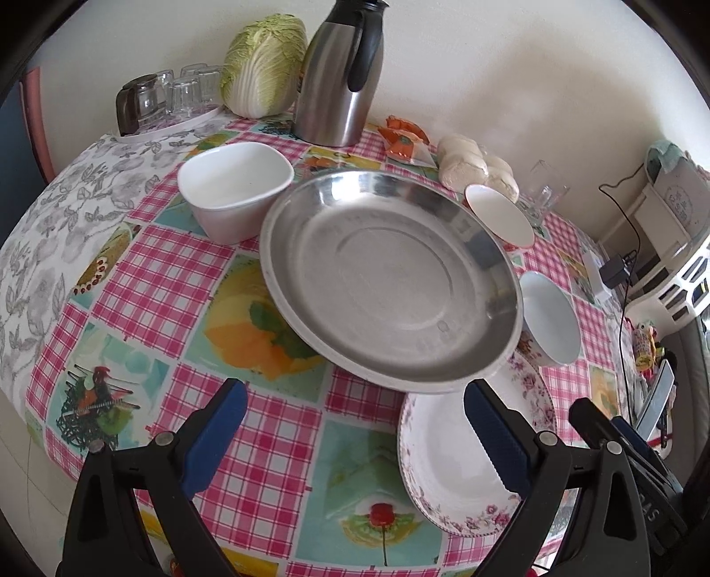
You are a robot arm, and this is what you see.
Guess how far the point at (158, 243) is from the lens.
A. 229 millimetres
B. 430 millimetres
A
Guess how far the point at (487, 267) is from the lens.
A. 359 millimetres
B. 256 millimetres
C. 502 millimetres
B
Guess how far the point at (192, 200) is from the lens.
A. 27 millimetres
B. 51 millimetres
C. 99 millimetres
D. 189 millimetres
D
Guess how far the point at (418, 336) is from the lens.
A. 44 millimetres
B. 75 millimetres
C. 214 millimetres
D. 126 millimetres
C
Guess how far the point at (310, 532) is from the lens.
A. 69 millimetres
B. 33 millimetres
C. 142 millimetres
C
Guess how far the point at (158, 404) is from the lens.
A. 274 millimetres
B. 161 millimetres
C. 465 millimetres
B
